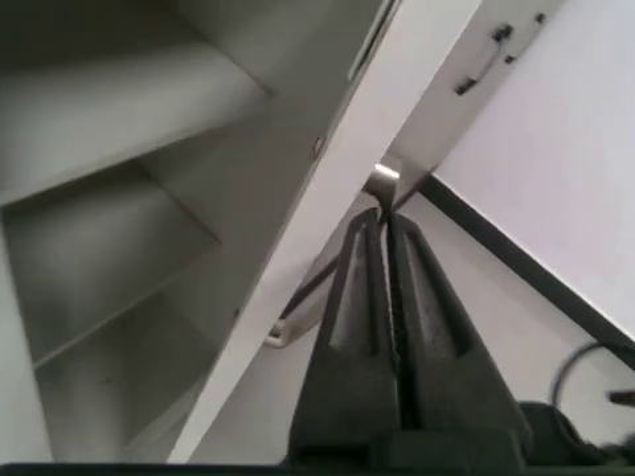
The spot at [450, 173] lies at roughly 47 in from the camera.
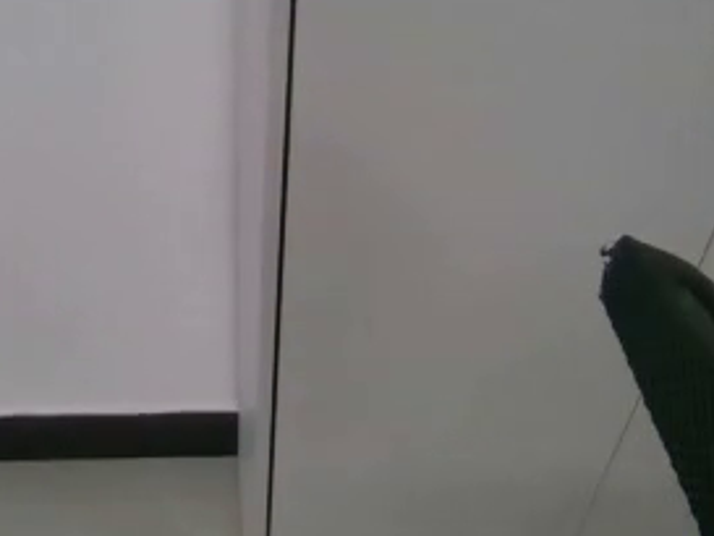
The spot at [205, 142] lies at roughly 25 in from the camera.
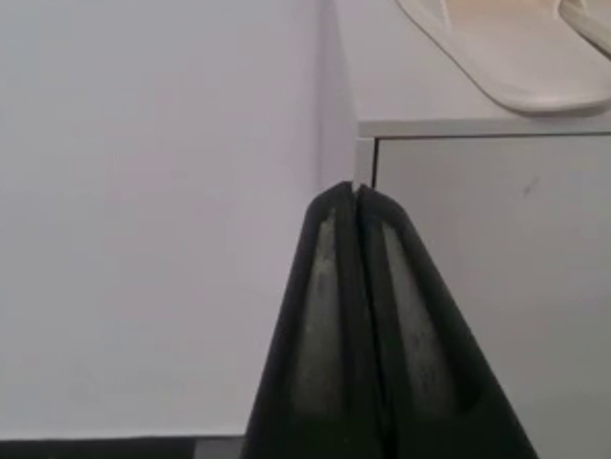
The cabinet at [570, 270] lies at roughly 14 in from the camera.
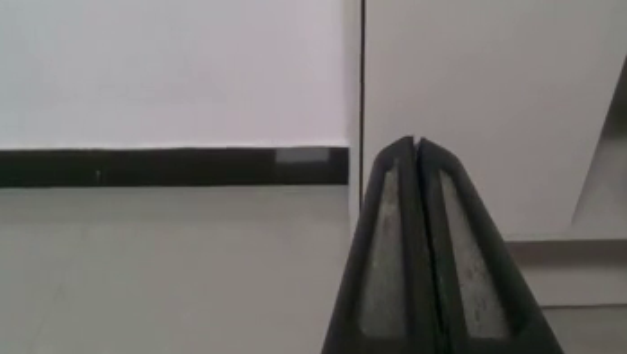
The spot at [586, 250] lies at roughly 28 in from the camera.
